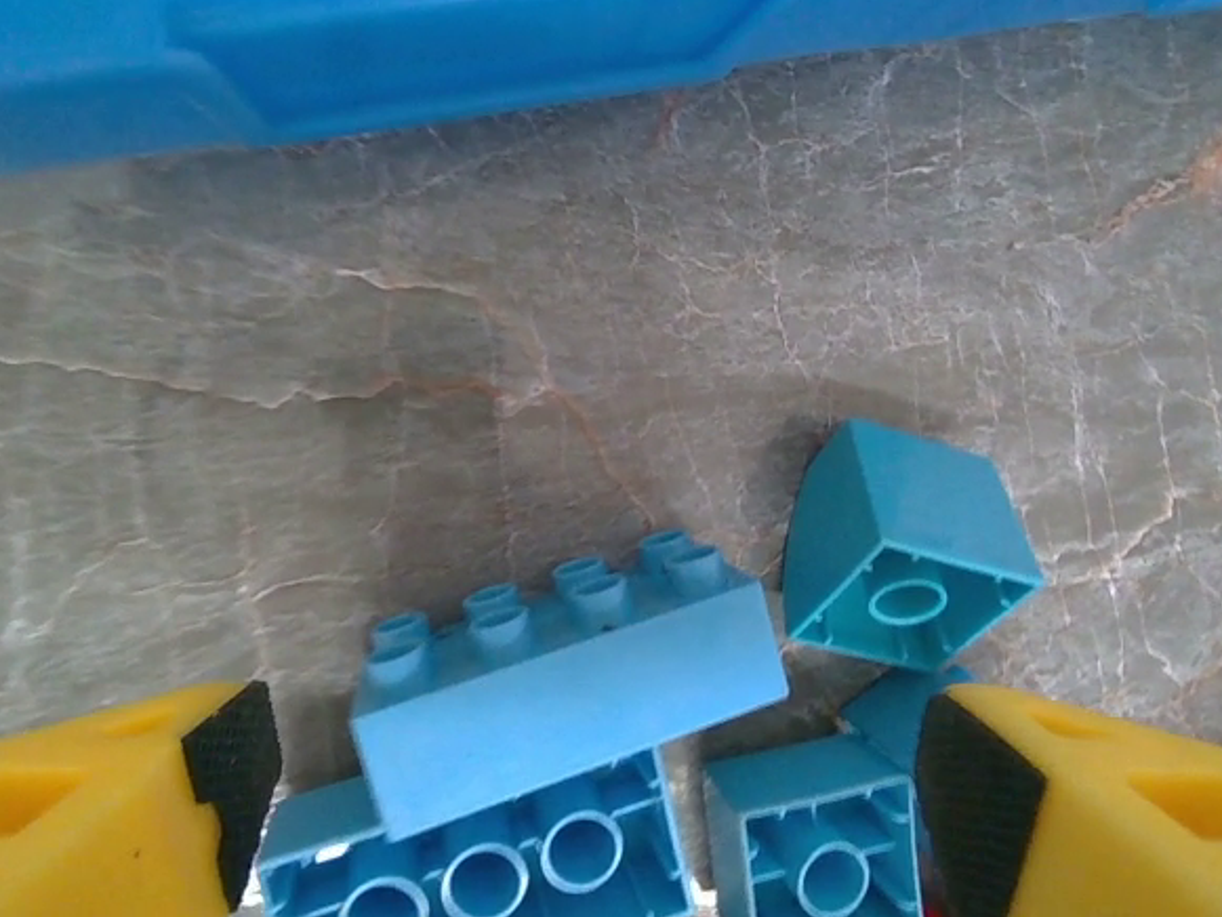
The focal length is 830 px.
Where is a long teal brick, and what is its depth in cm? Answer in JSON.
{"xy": [566, 678], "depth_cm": 12.2}
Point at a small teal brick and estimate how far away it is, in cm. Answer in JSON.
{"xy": [911, 543], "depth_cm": 13.1}
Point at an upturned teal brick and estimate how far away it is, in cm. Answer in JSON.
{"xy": [482, 867], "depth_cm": 13.2}
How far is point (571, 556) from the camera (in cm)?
15.3
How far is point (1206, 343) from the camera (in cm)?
17.9
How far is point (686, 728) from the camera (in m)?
0.125
